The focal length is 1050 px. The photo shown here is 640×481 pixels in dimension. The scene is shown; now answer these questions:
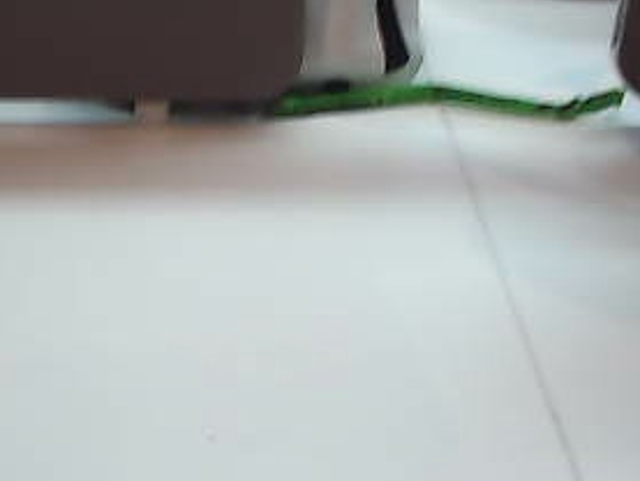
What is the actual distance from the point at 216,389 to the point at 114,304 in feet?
0.279

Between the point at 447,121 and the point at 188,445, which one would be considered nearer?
the point at 188,445

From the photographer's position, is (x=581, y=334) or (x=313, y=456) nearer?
(x=313, y=456)

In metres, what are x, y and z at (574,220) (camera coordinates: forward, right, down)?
(0.609, 0.142, -0.012)

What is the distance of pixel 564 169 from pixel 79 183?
0.979 feet

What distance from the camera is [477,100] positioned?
747mm

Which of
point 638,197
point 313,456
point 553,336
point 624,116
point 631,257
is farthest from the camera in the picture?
point 624,116

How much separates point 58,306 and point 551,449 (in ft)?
0.782

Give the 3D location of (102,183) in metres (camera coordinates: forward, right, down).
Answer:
(0.629, -0.132, -0.034)

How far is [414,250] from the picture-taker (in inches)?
22.62

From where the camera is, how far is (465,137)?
70.2cm

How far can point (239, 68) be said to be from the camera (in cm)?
67.8

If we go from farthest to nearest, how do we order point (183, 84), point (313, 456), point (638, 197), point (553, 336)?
1. point (183, 84)
2. point (638, 197)
3. point (553, 336)
4. point (313, 456)

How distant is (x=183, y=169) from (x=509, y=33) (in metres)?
0.363

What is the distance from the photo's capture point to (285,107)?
2.362ft

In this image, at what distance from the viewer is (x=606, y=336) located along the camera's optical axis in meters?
0.513

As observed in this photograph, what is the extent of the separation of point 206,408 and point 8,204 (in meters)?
0.221

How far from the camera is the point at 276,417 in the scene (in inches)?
17.69

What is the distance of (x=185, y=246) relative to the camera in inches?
22.34

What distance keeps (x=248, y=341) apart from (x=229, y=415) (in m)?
0.054

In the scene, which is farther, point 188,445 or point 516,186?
point 516,186

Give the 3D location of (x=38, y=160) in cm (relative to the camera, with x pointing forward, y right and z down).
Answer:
(65.1, -17.9, -5.0)

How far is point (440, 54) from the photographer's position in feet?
2.753
